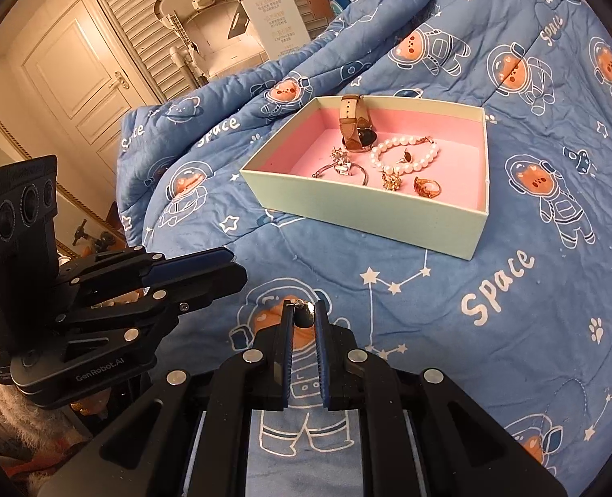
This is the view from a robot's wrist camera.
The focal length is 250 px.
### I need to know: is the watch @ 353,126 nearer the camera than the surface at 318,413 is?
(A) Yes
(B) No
B

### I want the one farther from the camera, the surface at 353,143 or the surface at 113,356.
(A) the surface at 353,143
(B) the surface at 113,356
A

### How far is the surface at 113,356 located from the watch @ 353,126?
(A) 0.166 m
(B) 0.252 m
B

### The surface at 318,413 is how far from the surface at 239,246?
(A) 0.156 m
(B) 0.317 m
A

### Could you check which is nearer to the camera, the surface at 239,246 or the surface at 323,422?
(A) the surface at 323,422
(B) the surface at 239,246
A

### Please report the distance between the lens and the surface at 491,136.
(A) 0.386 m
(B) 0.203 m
B

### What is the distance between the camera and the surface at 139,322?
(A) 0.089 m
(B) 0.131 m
A

